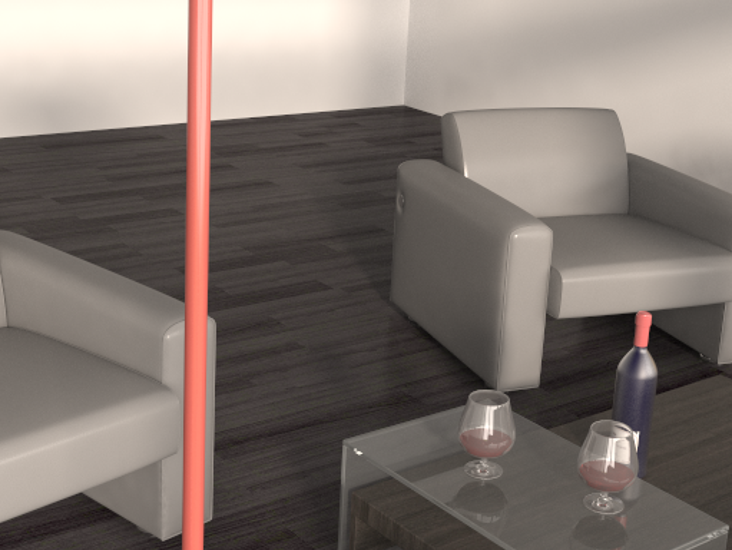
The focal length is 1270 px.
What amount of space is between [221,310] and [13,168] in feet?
7.01

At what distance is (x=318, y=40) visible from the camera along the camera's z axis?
7589mm

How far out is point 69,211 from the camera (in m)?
5.39

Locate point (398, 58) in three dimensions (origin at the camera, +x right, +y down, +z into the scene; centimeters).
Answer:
(21, -137, 798)

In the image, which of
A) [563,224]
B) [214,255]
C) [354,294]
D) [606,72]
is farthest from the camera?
[606,72]

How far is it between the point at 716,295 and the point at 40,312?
198 cm

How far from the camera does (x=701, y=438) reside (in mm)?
2930

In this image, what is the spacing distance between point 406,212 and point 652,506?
6.38 ft

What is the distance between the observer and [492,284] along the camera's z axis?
3.64 meters

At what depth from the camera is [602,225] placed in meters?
4.07

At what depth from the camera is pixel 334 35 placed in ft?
25.1

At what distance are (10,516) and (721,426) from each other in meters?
1.61

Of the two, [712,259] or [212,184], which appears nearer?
[712,259]

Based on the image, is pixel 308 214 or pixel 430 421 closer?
pixel 430 421

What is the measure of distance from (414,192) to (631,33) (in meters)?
2.84

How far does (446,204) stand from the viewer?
390 cm

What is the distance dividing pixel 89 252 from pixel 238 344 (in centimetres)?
108

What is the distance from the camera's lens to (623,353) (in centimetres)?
412

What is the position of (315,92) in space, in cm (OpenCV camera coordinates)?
(-30, -111, 768)

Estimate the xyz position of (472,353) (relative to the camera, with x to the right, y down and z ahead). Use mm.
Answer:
(318, 233, 3798)

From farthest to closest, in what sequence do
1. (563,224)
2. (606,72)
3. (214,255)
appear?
(606,72)
(214,255)
(563,224)

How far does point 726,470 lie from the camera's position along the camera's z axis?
9.12 feet

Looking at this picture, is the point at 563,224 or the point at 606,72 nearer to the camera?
the point at 563,224
